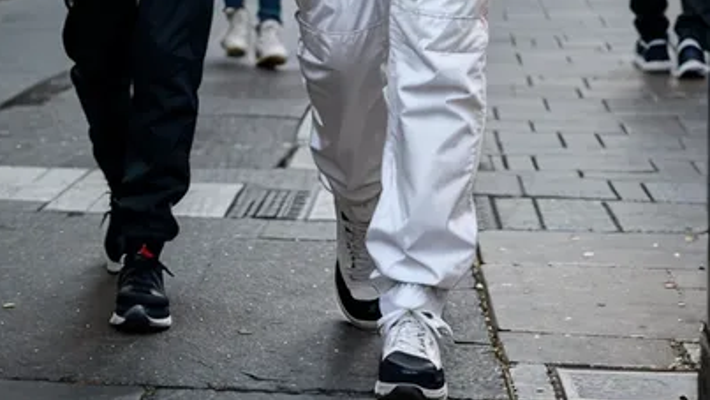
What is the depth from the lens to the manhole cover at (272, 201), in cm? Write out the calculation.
Edges: (232, 201), (307, 206)
Real size parallel to the image plane ≈ 20.7 cm
Size in the image = √((307 - 232)² + (206 - 201)²) = 75 px
Focal length ≈ 2650 px
Depth = focal length · real size / size in the image = 2650 · 20.7 / 75 = 731.4 cm
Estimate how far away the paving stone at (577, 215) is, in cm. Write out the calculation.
Edges: (539, 215), (614, 218)
Real size parallel to the image plane ≈ 19.8 cm
Size in the image = √((614 - 539)² + (218 - 215)²) = 75 px
Depth = focal length · real size / size in the image = 2650 · 19.8 / 75 = 699.6 cm
